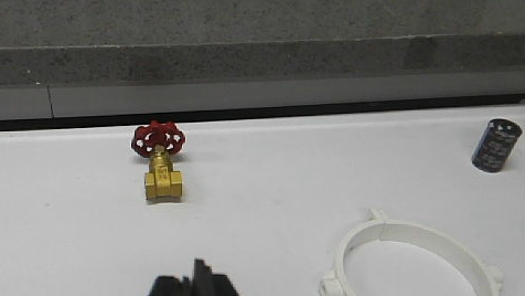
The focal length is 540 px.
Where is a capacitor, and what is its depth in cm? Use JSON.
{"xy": [503, 133], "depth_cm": 51.1}
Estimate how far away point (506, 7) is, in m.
0.593
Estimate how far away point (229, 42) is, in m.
0.528
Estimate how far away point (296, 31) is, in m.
0.548
